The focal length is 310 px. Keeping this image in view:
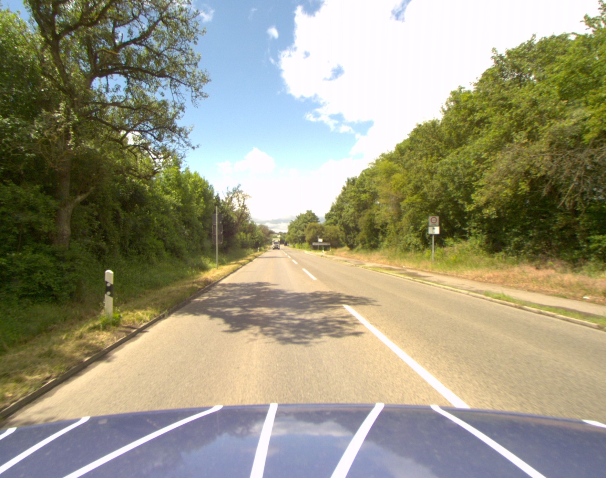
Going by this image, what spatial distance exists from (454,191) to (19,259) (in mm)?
19913

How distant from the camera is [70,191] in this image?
7.99 metres

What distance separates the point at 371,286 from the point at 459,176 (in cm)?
727

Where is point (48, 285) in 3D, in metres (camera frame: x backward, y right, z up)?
(-7.14, -6.28, -1.14)

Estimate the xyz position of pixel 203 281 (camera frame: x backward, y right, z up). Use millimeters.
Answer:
(-12934, -4288, -1809)

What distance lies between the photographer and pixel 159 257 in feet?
54.4

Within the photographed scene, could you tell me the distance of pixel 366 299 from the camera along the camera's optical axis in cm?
914

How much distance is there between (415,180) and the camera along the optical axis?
20753 mm

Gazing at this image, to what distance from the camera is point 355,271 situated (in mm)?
18924

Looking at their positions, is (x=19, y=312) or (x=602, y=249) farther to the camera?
(x=602, y=249)

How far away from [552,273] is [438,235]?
10749 mm

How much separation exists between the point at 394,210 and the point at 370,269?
27.6 ft

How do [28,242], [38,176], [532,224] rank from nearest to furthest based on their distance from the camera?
[28,242] → [38,176] → [532,224]

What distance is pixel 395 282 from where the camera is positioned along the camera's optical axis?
1405cm

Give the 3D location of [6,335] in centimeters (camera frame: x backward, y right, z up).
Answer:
(-506, -529, -172)

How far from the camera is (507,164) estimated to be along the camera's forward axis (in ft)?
35.4

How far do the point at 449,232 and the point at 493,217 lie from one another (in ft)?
23.0

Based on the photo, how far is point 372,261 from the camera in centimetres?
2825

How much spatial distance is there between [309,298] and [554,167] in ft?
27.1

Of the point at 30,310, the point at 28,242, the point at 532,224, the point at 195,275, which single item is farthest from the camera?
the point at 195,275

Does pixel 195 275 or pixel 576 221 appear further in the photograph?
pixel 195 275

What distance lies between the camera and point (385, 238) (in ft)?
103
